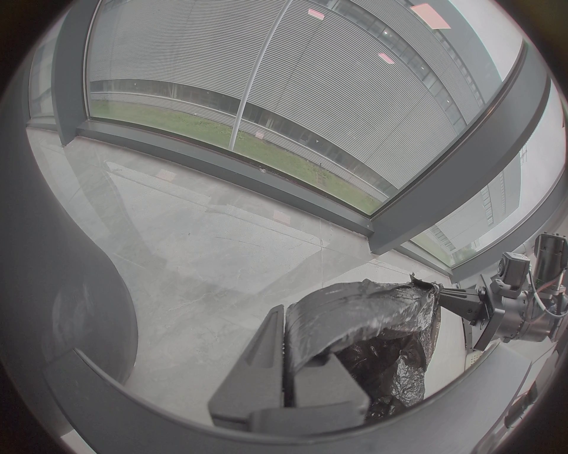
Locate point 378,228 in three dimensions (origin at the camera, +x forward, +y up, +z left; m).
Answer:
(0.595, -0.004, -0.399)

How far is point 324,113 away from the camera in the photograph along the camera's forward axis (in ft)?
1.171

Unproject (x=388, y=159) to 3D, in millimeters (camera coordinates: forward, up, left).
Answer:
(435, 232, -351)

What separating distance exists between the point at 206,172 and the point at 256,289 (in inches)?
14.99

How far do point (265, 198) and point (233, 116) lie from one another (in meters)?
0.275

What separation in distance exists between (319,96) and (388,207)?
0.499m

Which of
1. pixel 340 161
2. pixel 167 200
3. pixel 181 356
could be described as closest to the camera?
pixel 181 356

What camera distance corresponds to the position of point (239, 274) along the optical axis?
34.0 cm

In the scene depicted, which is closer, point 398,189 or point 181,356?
point 181,356

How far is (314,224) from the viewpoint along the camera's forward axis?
535mm

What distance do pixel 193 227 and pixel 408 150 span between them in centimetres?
69.0

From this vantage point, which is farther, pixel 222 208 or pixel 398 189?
pixel 398 189

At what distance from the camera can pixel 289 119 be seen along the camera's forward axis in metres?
0.382

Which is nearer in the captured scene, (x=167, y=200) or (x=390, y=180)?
(x=167, y=200)

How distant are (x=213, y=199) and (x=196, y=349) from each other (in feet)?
1.219

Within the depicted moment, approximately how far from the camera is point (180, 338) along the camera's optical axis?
21.9 centimetres

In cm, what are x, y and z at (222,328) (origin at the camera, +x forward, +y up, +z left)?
(26.4, -20.2, 12.5)

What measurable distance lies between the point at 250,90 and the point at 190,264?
1.516 ft

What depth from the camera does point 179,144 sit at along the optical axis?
40.7 centimetres

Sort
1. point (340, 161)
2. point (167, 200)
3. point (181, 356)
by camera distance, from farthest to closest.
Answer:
point (340, 161) → point (167, 200) → point (181, 356)

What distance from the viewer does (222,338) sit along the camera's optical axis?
0.253 meters

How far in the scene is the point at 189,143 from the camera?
1.397 ft

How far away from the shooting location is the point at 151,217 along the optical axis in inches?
12.10
